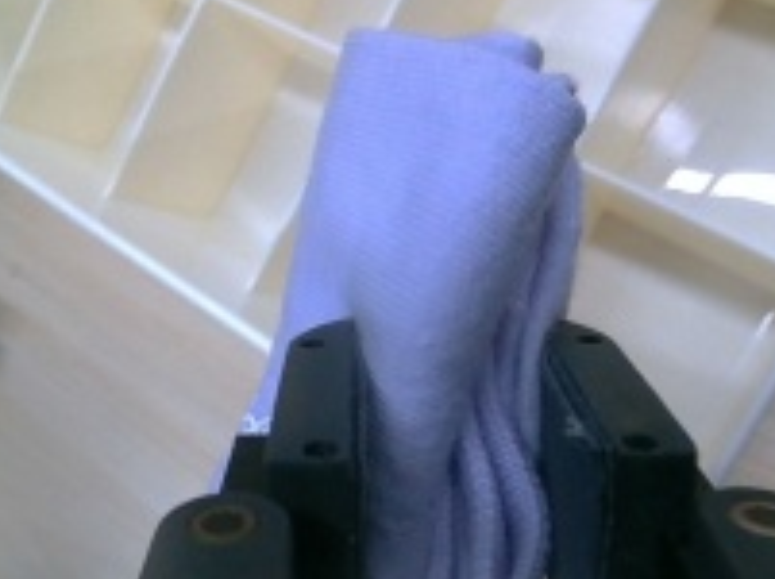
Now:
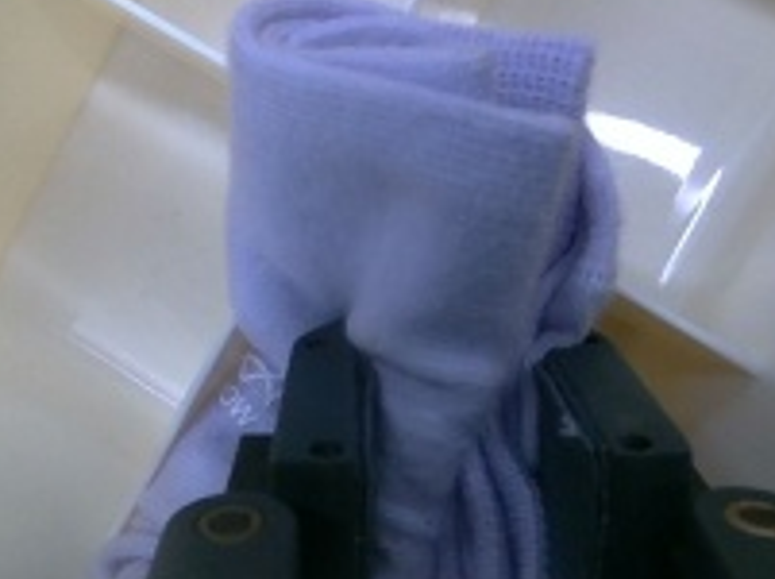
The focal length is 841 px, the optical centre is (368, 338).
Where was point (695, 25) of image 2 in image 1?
out of view
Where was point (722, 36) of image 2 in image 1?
out of view
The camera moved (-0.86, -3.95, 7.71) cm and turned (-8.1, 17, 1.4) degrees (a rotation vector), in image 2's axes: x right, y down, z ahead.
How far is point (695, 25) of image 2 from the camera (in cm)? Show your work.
In image 1: out of view, so can't triangulate
Estimated depth ≈ 13.9 cm
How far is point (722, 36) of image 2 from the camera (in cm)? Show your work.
In image 1: out of view, so can't triangulate
Estimated depth ≈ 13.8 cm
